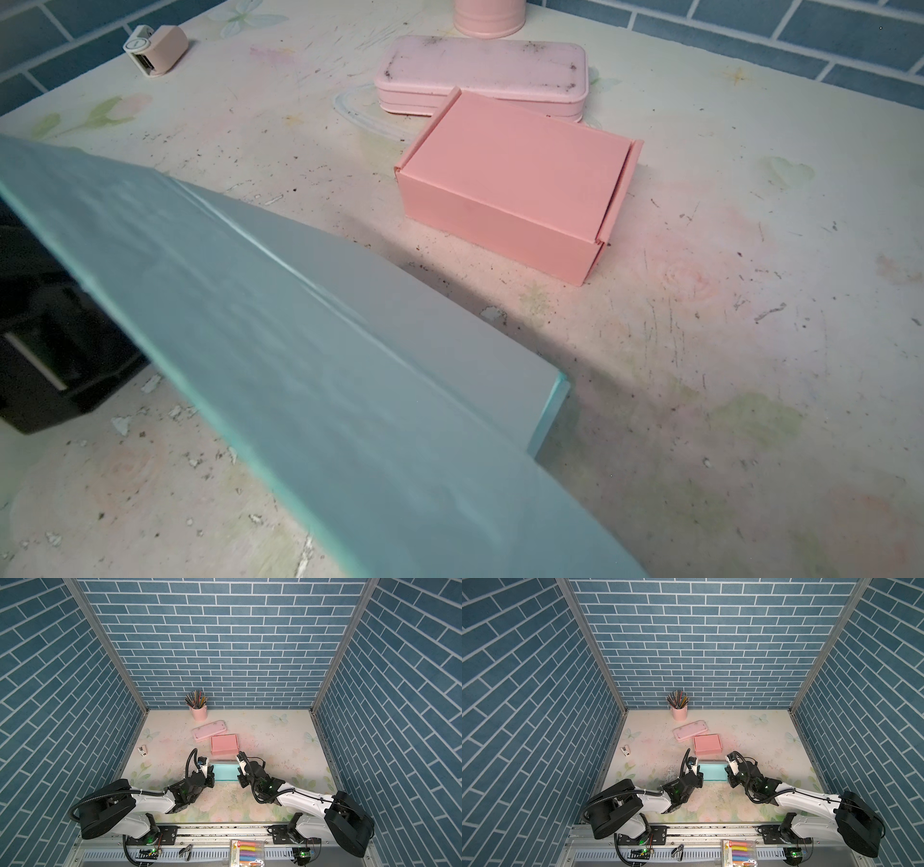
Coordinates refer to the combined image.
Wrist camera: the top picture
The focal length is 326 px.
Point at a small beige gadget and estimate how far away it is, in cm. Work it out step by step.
Pixel: (155, 49)
Edge pixels: (137, 65), (175, 25)
Size in the image = sqrt((175 - 137)^2 + (65 - 25)^2) = 55 px
Real size ≈ 6.4 cm
Distance = focal length * real size / size in the image = 326 * 6.4 / 55 = 37.9 cm
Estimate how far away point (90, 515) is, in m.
0.178
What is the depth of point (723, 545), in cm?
16.5
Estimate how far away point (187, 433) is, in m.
0.196
